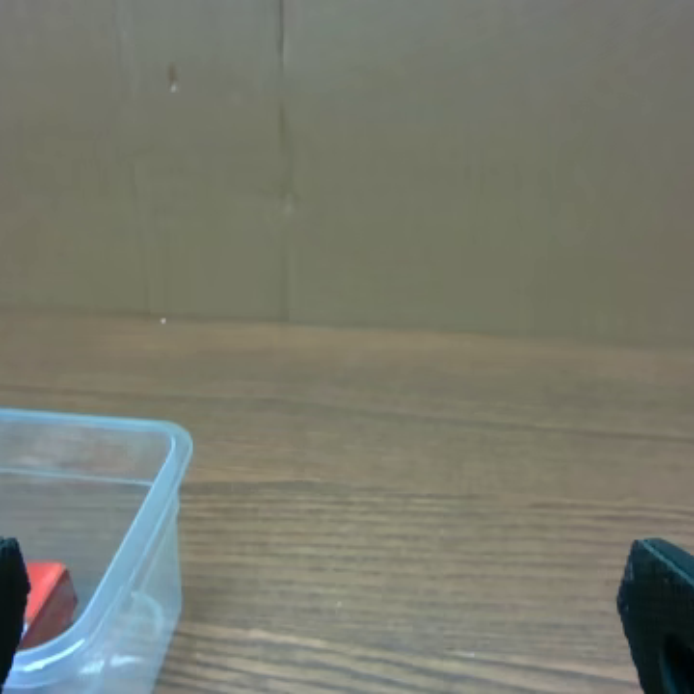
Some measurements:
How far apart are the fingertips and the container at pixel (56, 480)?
approx. 0.253 metres

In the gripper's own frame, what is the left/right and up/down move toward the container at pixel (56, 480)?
left 0.129 metres, down 0.119 metres

